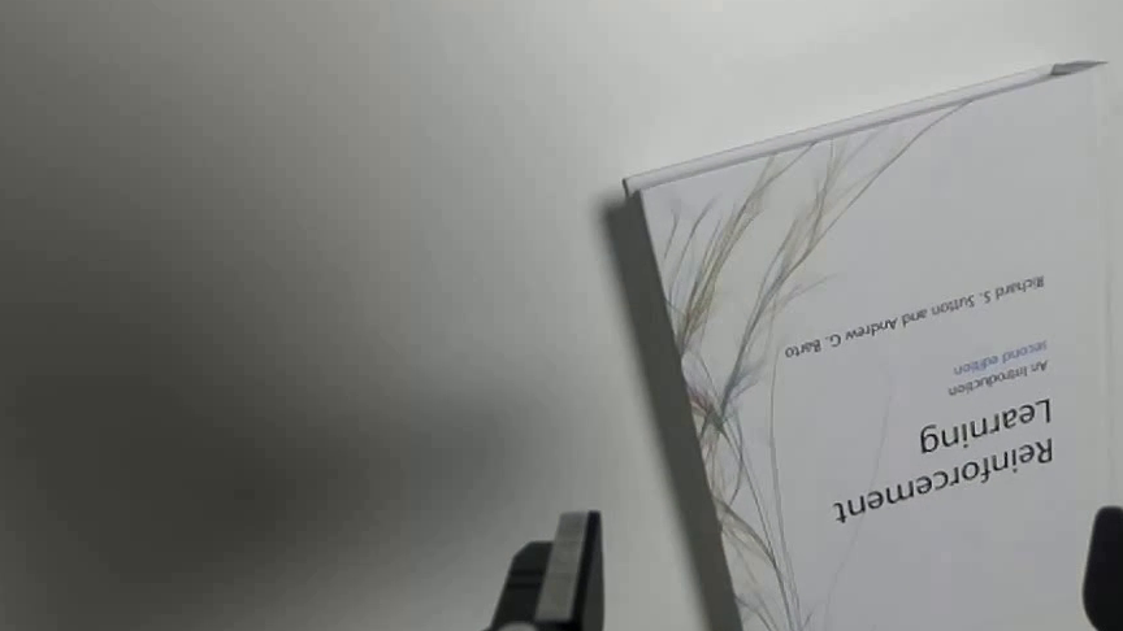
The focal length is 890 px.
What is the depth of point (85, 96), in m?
0.30
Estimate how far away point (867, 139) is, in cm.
31.8
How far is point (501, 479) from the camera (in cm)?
38.1
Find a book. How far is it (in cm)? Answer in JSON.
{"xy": [880, 253], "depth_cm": 33.6}
